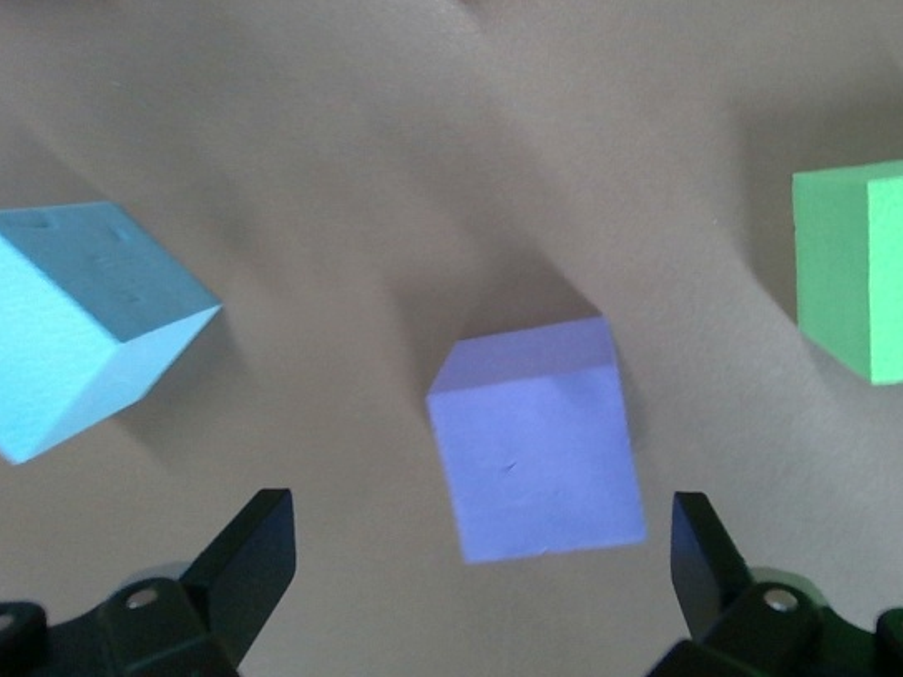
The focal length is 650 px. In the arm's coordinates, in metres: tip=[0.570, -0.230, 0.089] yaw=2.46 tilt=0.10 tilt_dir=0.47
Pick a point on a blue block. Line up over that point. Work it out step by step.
Blue block: pixel (92, 307)
Where the gripper would land: (496, 458)
Offset right in the image ~ -0.129 m
Offset up in the image ~ 0.049 m
Image right, in the arm's axes = (cos(yaw), sin(yaw)) = (cos(2.46), sin(2.46)) = (-0.777, 0.630)
Image up, in the arm's axes = (-sin(yaw), cos(yaw)) = (-0.630, -0.777)
Move = offset right * image right + offset up * image up = -0.129 * (-0.777, 0.630) + 0.049 * (-0.630, -0.777) = (0.069, -0.119) m
Target = tip + move = (0.570, -0.230) + (0.069, -0.119) = (0.639, -0.349) m
Length of the move = sqrt(0.069**2 + (-0.119)**2) = 0.138 m
Lined up before moving (within 0.02 m)? 0.138 >= 0.02, so no
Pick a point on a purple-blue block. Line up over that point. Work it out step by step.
Purple-blue block: pixel (527, 404)
Where the gripper would land: (496, 458)
Offset right in the image ~ 0.010 m
Offset up in the image ~ 0.018 m
Image right, in the arm's axes = (cos(yaw), sin(yaw)) = (cos(2.46), sin(2.46)) = (-0.777, 0.630)
Image up, in the arm's axes = (-sin(yaw), cos(yaw)) = (-0.630, -0.777)
Move = offset right * image right + offset up * image up = 0.010 * (-0.777, 0.630) + 0.018 * (-0.630, -0.777) = (-0.019, -0.008) m
Target = tip + move = (0.570, -0.230) + (-0.019, -0.008) = (0.551, -0.238) m
Length of the move = sqrt((-0.019)**2 + (-0.008)**2) = 0.021 m
Lined up before moving (within 0.02 m)? 0.021 >= 0.02, so no
